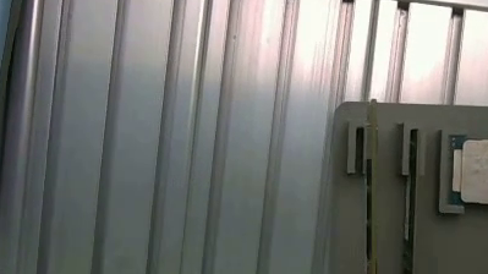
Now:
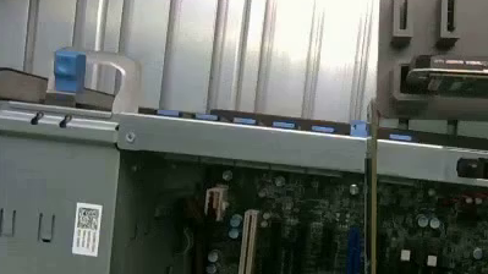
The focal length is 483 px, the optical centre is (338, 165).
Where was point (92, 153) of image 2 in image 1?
out of view
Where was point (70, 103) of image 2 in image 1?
out of view
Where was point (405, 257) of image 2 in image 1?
out of view
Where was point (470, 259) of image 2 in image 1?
out of view
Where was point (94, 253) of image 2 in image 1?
out of view
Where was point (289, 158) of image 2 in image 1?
out of view
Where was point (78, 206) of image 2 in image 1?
out of view
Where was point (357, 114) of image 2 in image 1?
out of view
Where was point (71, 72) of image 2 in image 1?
out of view
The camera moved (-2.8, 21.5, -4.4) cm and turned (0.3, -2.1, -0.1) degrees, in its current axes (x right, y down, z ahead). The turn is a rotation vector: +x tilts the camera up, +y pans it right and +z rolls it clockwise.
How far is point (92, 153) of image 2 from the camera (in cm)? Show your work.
Same point in image 1: out of view, so can't triangulate
Estimated depth ~ 23.4 cm
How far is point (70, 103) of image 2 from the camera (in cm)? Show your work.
Same point in image 1: out of view, so can't triangulate
Estimated depth ~ 23.7 cm
